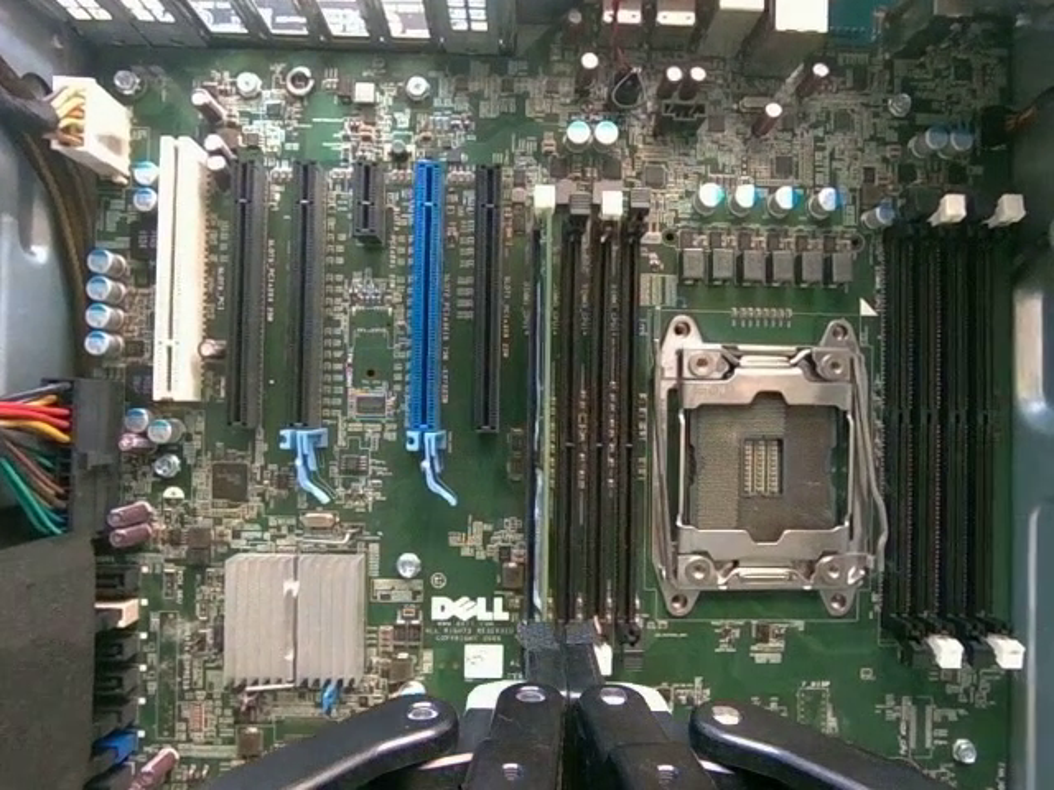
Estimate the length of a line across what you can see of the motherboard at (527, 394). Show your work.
Physical size ≈ 31.0 cm
Endpoints: (125, 394), (1006, 396)
Size in the image = √((1006 − 125)² + (396 − 394)²) = 881 px
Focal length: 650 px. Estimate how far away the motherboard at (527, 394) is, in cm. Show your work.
Distance = focal length × physical size ÷ size in the image = 650 × 31.0 ÷ 881 = 22.9 cm
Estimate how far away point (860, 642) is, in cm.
22.7
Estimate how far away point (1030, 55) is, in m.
0.23
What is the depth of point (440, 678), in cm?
22.3
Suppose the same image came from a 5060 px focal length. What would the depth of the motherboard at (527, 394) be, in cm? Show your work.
Distance = focal length × physical size ÷ size in the image = 5060 × 31.0 ÷ 881 = 178.0 cm
